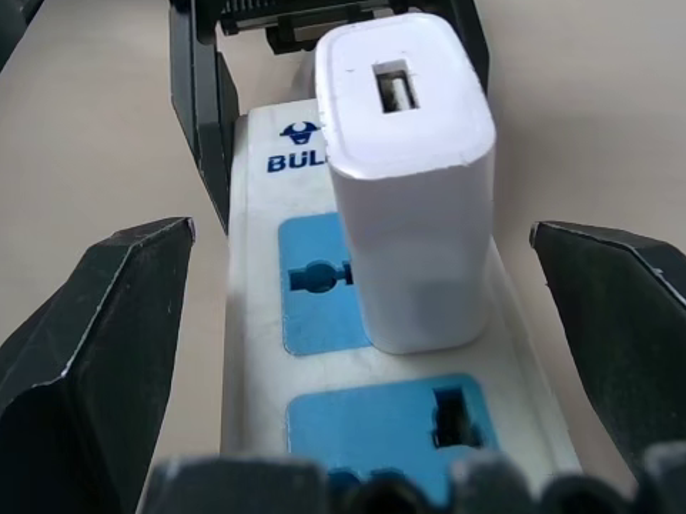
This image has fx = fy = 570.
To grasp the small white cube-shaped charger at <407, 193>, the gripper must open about 0.8 in.
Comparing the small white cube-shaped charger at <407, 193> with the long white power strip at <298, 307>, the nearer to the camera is the small white cube-shaped charger.
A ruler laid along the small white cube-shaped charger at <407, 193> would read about 2.2 in.
